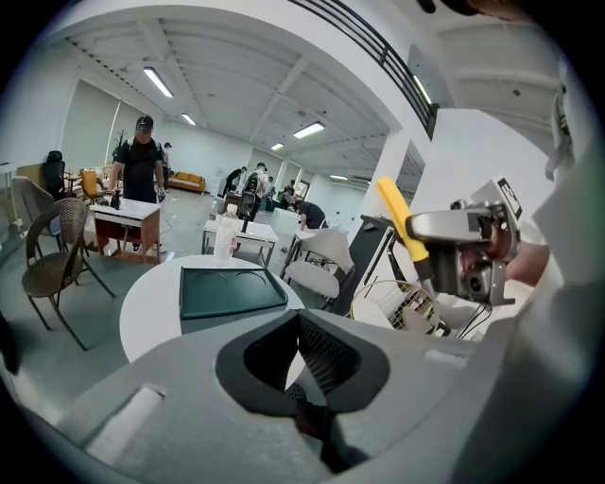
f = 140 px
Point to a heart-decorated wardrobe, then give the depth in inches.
I can't see the heart-decorated wardrobe here.

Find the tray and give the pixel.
<232, 290>

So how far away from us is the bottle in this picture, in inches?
16.3 inches, roughly.

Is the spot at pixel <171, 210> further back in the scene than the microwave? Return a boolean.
I don't see the microwave anywhere in the frame.

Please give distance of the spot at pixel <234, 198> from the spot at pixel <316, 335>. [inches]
roughly 130.8 inches

